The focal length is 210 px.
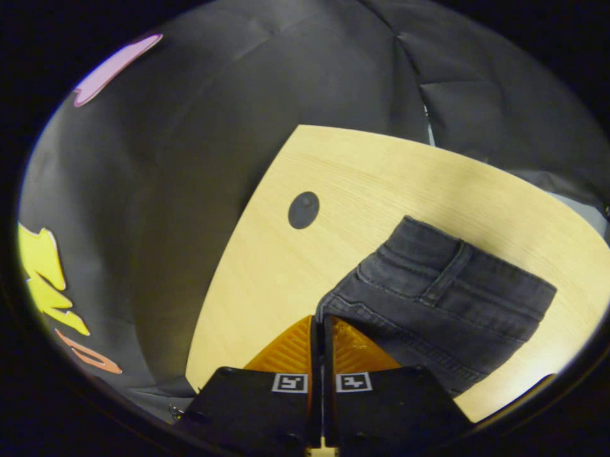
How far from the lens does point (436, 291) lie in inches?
4.84

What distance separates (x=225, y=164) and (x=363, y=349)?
1.098 ft

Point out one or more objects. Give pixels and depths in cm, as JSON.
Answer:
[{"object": "jeans", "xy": [445, 298], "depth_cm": 11.7}, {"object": "table", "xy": [369, 171], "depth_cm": 22.1}]

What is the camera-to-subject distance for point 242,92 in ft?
0.81

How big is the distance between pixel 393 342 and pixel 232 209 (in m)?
0.34

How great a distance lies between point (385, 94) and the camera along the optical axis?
0.34m

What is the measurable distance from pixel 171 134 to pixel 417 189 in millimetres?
325

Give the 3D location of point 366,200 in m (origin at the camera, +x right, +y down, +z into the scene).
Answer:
(0.067, -0.035, 0.213)

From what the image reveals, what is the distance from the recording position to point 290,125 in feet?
1.11

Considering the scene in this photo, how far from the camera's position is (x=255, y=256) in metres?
0.32

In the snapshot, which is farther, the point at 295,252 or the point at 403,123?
the point at 403,123

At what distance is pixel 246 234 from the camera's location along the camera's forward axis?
1.183 ft

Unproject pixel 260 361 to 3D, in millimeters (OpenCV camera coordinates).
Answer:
(-23, 74, 80)

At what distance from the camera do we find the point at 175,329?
398 millimetres

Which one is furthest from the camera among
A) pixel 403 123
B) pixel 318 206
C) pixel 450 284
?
pixel 403 123

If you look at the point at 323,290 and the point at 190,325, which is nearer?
the point at 323,290

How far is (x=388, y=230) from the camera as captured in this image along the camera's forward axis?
0.18m

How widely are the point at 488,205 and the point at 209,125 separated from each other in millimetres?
364
